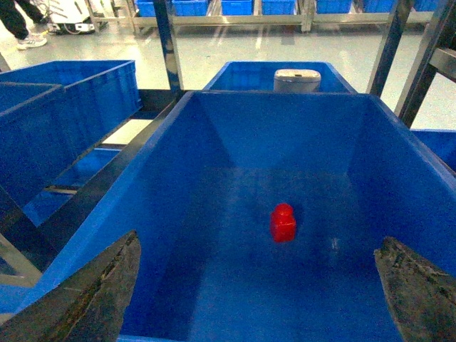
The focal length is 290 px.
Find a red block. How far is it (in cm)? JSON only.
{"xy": [282, 226], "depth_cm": 43.0}
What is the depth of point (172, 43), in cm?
88.8
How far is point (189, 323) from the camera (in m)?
0.346
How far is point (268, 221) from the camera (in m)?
0.492
